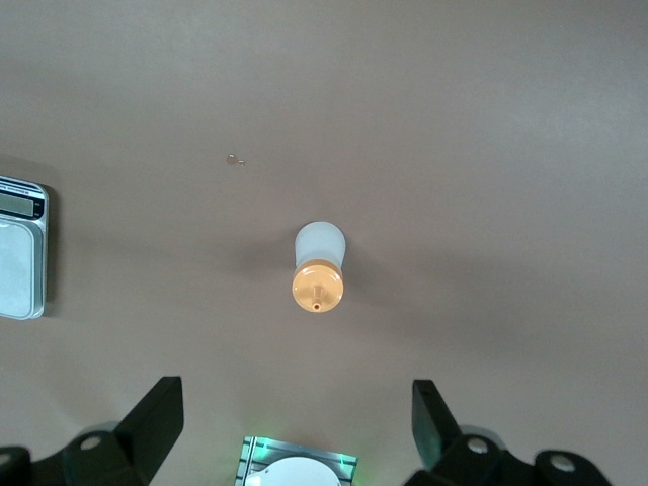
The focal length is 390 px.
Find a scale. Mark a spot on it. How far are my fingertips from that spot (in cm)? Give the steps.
Where the fingertips would meet: at (300, 387), depth ~ 16.4 cm
Scale: at (23, 199), depth ~ 52.6 cm
Ahead = object depth - fingertip depth = 52.6 - 16.4 = 36.2 cm
Right of the fingertips ~ -39.9 cm
Down from the fingertips ~ -12.0 cm
Distance = sqrt(ahead**2 + right**2 + down**2) = sqrt(36.2**2 + (-39.9)**2 + (-12.0)**2) = 55.2 cm
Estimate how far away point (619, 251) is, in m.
0.55
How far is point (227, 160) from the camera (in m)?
0.53
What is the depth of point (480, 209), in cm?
53.8
